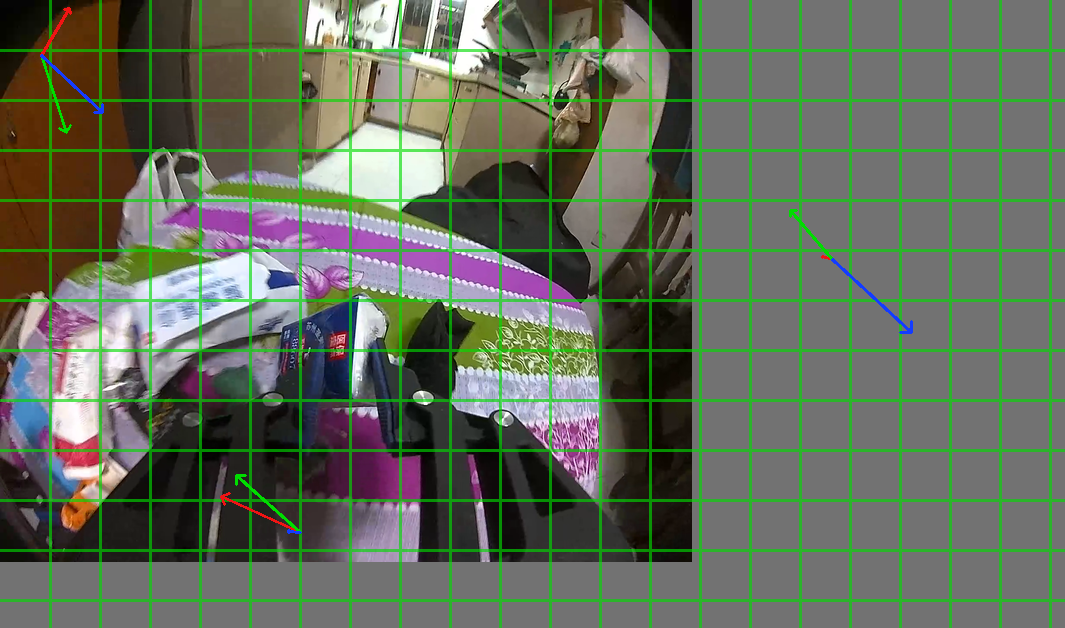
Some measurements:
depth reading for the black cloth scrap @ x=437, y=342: 6.5 inches
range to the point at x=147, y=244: 10.0 inches
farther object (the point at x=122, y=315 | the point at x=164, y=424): The point at x=122, y=315
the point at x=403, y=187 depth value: 60.3 inches
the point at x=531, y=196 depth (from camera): 36.1 inches
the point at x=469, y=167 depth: 49.4 inches
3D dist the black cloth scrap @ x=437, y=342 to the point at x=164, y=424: 7.7 inches
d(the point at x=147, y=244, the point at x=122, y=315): 5.0 inches
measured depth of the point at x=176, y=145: 22.2 inches
